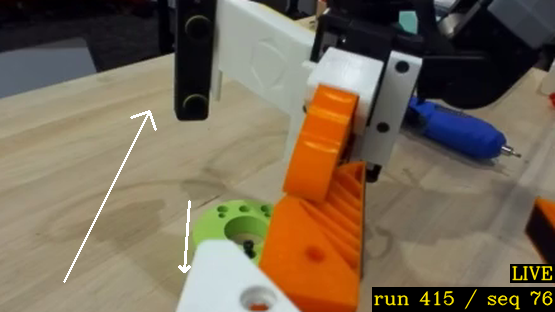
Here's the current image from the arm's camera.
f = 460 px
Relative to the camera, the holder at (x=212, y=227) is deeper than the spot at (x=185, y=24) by 4.1 inches.
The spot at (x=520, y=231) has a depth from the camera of 17.3 inches.
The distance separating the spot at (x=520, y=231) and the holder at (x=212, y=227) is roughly 11.9 inches.
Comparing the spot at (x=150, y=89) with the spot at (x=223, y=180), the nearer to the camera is the spot at (x=223, y=180).
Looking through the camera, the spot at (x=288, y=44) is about 10.3 inches away.
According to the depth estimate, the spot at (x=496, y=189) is 19.7 inches from the camera.
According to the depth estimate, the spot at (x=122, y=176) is 18.3 inches from the camera.
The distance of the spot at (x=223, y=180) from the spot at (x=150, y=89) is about 8.7 inches.
